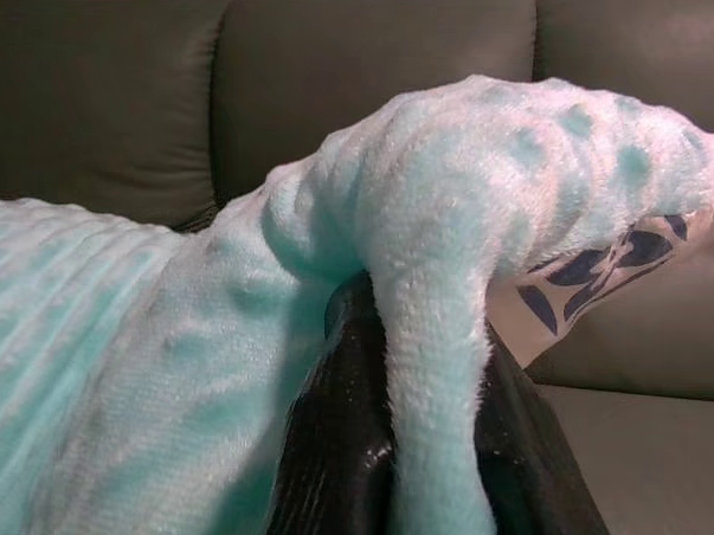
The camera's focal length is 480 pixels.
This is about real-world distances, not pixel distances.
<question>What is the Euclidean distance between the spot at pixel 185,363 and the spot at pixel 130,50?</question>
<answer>907 mm</answer>
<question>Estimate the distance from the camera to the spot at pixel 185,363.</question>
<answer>100 mm</answer>
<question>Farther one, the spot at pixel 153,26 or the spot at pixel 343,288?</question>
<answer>the spot at pixel 153,26</answer>
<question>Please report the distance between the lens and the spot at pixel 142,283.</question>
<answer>141 mm</answer>
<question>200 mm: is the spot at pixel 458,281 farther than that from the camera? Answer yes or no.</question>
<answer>no</answer>
